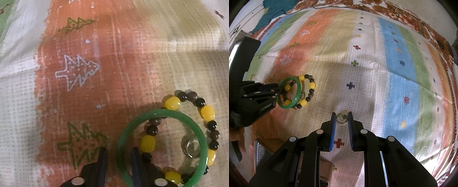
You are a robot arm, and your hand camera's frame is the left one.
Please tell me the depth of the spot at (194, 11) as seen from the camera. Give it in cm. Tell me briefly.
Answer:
The depth is 16.5 cm.
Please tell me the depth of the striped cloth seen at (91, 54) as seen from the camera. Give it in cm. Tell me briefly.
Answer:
The depth is 14.7 cm.
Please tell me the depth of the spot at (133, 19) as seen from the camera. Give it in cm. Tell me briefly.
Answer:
The depth is 16.0 cm.
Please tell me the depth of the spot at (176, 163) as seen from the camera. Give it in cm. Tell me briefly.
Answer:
The depth is 11.2 cm.
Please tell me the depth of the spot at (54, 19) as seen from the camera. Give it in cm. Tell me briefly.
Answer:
The depth is 17.0 cm.
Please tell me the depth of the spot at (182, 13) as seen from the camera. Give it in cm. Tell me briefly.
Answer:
The depth is 16.4 cm.
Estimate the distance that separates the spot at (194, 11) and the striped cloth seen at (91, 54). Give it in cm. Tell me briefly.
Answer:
It's about 14.5 cm.
